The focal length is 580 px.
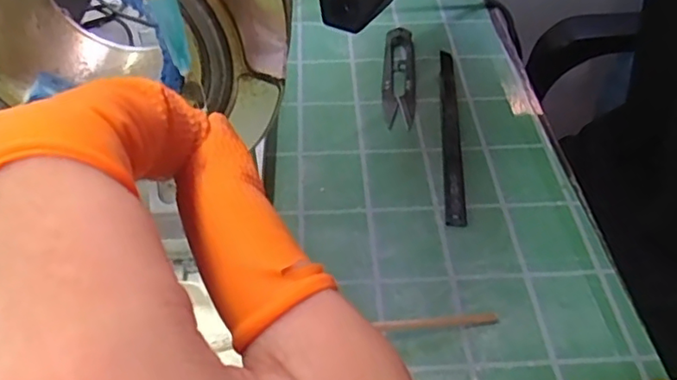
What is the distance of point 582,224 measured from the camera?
0.32 m

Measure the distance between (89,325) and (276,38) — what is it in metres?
0.15

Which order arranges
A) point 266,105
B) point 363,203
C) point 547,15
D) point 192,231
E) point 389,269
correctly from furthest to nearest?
point 547,15 > point 363,203 > point 389,269 > point 266,105 > point 192,231

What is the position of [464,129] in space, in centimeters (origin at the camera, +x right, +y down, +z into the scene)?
(8.1, -3.9, 37.4)

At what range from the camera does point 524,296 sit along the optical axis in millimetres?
290

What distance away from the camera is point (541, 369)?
0.26 metres

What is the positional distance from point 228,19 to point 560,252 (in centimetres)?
22.0

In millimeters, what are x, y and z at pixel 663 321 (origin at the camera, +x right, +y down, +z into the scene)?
(207, 84, 372)

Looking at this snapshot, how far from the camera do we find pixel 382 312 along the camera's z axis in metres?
0.28

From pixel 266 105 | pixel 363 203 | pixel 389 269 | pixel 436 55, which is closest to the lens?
pixel 266 105

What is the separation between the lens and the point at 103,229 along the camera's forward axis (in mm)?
71

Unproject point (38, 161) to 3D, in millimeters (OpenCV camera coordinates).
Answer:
(-39, -4, 76)

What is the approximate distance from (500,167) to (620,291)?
9.8 cm

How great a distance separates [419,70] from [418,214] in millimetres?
131

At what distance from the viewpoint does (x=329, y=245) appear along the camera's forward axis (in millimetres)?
312

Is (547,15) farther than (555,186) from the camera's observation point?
Yes

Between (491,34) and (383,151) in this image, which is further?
(491,34)

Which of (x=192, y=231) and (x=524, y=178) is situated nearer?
(x=192, y=231)

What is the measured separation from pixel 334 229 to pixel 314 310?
21.9 centimetres

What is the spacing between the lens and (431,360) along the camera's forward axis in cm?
26.8

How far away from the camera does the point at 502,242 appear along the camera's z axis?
31.4 centimetres

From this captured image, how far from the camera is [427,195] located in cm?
33.7

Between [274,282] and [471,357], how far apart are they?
190mm
